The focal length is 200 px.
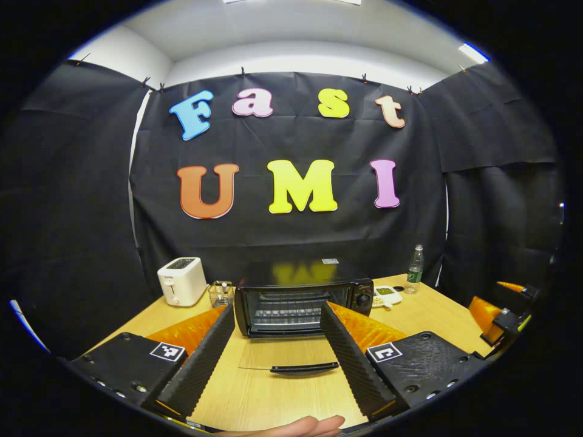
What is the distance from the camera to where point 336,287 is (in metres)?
0.396

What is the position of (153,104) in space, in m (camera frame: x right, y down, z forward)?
(-0.783, -0.769, 0.714)

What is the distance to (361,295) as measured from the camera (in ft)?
1.288

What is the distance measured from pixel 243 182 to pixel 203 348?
84.7 centimetres

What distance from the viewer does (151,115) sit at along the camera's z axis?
72.3cm

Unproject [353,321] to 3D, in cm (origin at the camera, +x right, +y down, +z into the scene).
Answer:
(4.2, 7.6, 10.6)

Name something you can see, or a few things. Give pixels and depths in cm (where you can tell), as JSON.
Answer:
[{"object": "electric oven", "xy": [301, 297], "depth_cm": 56.8}, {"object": "toaster", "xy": [181, 280], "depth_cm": 51.6}, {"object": "wooden table", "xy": [260, 394]}]

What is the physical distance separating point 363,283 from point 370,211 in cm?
58.2

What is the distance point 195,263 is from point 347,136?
96.8cm

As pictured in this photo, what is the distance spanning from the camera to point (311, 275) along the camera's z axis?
46.8 centimetres

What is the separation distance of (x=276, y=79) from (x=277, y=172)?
2.151ft

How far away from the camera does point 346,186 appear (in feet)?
2.955

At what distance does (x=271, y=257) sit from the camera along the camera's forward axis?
856 millimetres

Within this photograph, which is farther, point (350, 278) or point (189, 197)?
point (189, 197)

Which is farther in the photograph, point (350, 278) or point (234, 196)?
point (234, 196)

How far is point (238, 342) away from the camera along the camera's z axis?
391 millimetres

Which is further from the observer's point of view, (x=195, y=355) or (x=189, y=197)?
(x=189, y=197)

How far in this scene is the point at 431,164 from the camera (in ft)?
2.816
